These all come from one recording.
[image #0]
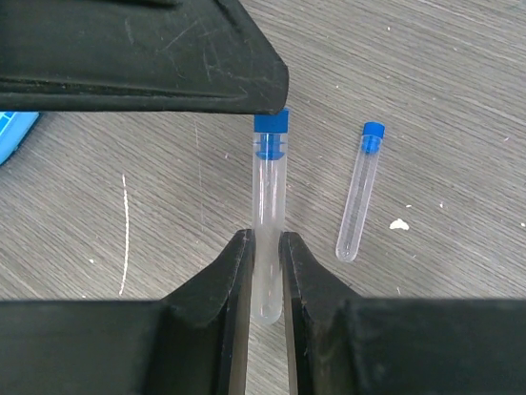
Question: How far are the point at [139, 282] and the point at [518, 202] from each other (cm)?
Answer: 23.3

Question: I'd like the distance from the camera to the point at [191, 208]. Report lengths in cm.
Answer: 24.4

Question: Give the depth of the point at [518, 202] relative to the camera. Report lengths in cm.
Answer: 20.8

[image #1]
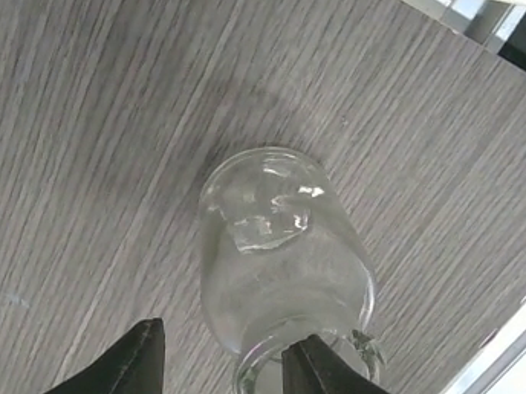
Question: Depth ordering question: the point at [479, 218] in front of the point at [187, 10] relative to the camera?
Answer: No.

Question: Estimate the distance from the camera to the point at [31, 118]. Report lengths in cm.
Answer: 17.4

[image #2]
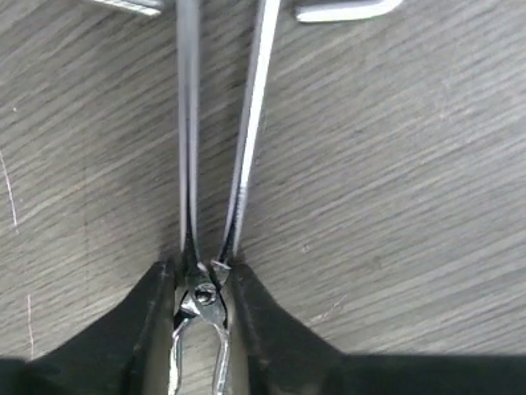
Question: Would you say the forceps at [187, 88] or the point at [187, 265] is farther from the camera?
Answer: point at [187, 265]

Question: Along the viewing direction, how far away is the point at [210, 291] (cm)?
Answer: 14.5

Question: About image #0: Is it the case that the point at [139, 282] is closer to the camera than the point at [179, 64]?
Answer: No.

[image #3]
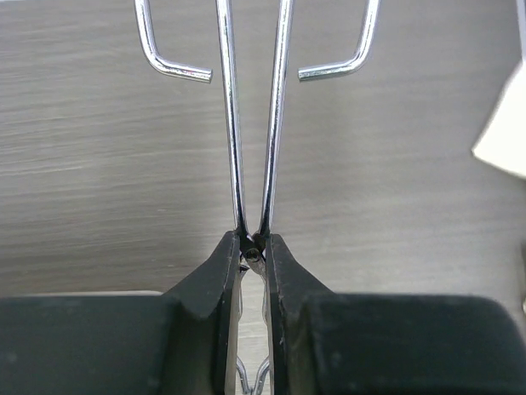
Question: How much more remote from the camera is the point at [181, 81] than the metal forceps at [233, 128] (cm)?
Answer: 26.3

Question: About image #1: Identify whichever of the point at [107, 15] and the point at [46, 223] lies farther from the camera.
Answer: point at [46, 223]

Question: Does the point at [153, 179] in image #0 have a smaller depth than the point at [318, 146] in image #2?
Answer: No.

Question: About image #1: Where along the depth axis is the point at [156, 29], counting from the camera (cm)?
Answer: 16.8

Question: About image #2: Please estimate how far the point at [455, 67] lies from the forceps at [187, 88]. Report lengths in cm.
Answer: 6.1

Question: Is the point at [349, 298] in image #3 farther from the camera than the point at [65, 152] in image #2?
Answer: No.

